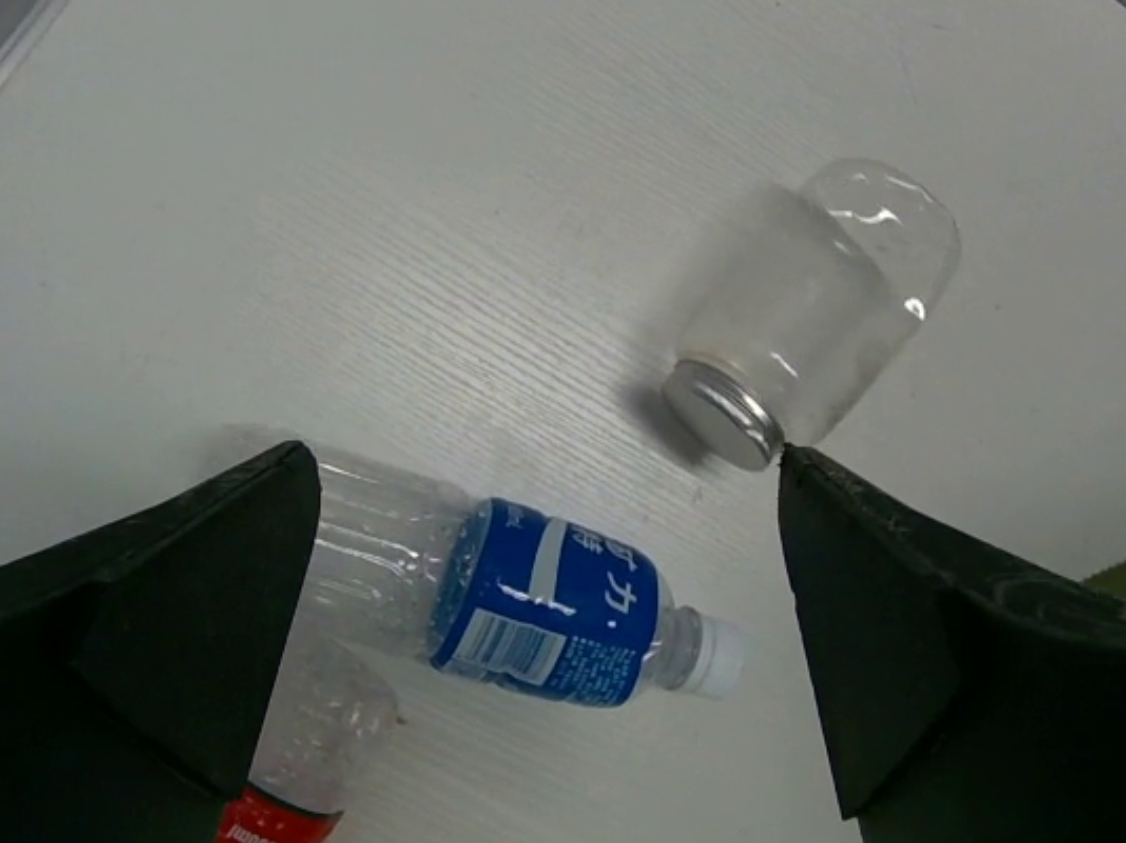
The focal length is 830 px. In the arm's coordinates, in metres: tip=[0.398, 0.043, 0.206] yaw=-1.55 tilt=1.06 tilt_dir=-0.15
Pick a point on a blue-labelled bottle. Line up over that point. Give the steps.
Blue-labelled bottle: at (498, 593)
Spot straight below the gripper: (428, 481)
Gap right in the picture: about 0.017 m
Gap up in the picture: about -0.037 m
Picture right, in the arm's axes = (cos(yaw), sin(yaw)) = (cos(-1.55), sin(-1.55)) = (0.021, -1.000)
Picture up, in the arm's axes = (-sin(yaw), cos(yaw)) = (1.000, 0.021)
Move = gap right * picture right + gap up * picture up = 0.017 * (0.021, -1.000) + (-0.037) * (1.000, 0.021) = (-0.037, -0.018) m
Target = tip + move = (0.398, 0.043) + (-0.037, -0.018) = (0.361, 0.025) m
Length of the move = sqrt((-0.037)^2 + (-0.018)^2) = 0.041 m
Lined up to begin with (within 0.02 m)? 0.041 >= 0.02, so no
